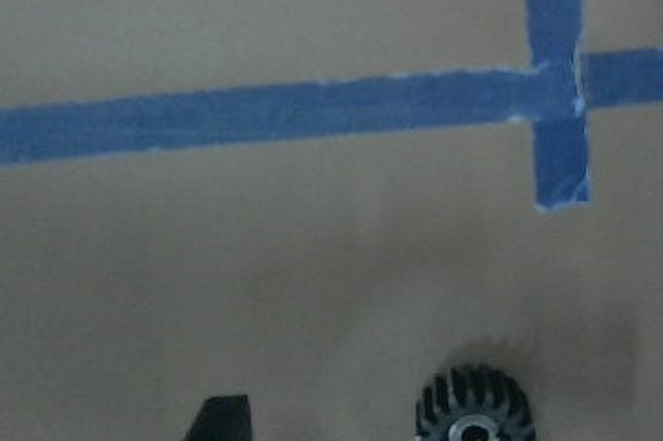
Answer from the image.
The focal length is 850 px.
How far off is the gear from the hand's fingertips? I need it in inches. Digits only.
0.3
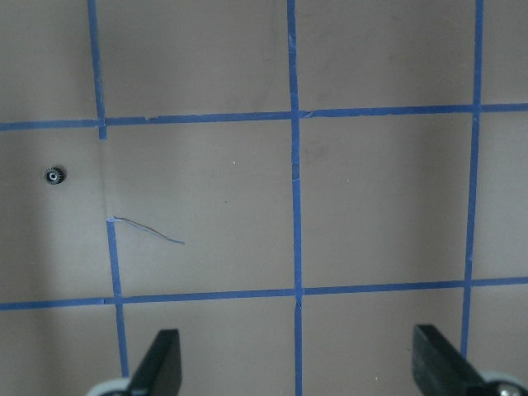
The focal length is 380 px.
How far off is the gear from the hand's fingertips? I need it in inches. Digits only.
17.5
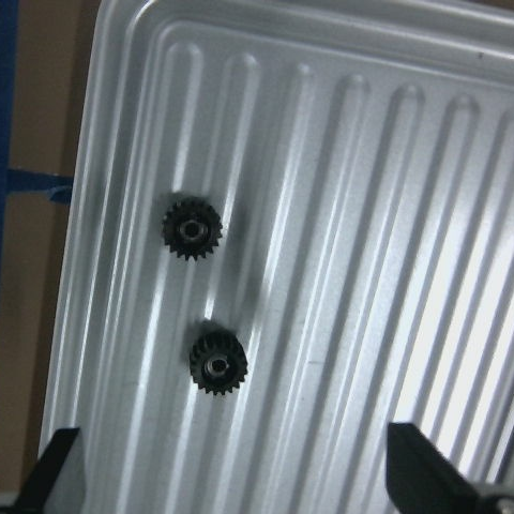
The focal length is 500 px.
How far off is the gear at pixel (217,353) from the hand's fingertips? I need it in inches. Digits only.
1.3
